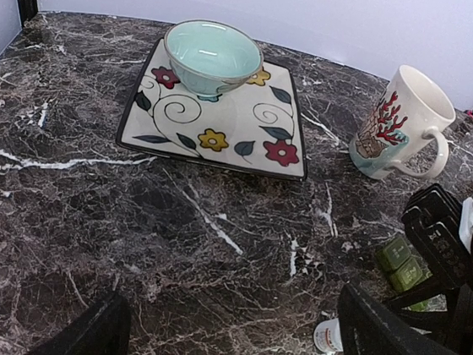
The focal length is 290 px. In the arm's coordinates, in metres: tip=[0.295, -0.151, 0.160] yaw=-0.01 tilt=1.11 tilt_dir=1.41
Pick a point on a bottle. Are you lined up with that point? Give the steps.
Bottle: pixel (326, 335)
Going straight down, the gripper lands at: (184, 330)
Offset right in the image ≈ 0.123 m
Offset up in the image ≈ -0.010 m
Image right, in the arm's axes = (cos(yaw), sin(yaw)) = (cos(-0.01), sin(-0.01)) = (1.000, -0.010)
Image up, in the arm's axes = (-sin(yaw), cos(yaw)) = (0.010, 1.000)
Move = offset right * image right + offset up * image up = 0.123 * (1.000, -0.010) + (-0.010) * (0.010, 1.000) = (0.123, -0.011) m
Goal = tip + move = (0.295, -0.151) + (0.123, -0.011) = (0.418, -0.162) m
Distance to move = sqrt(0.123^2 + (-0.011)^2) = 0.123 m
Lined up (within 0.02 m)? 0.123 >= 0.02, so no
